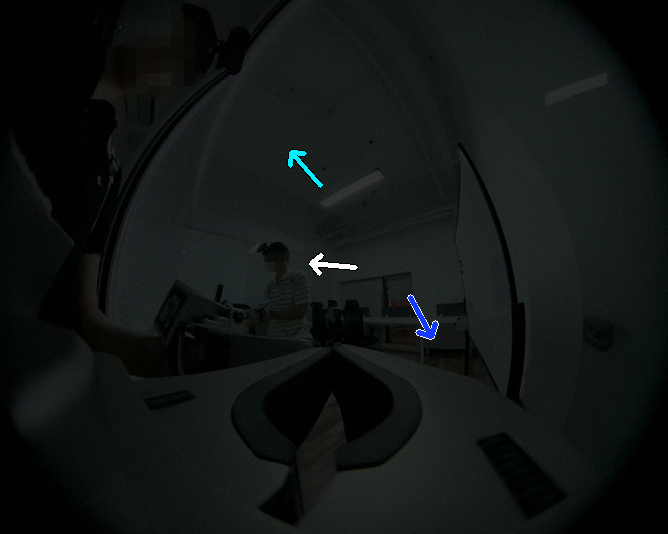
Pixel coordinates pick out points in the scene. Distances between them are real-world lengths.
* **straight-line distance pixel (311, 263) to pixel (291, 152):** 262 centimetres
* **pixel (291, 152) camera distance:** 252 centimetres
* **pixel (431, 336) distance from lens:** 267 centimetres
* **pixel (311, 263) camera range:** 412 centimetres
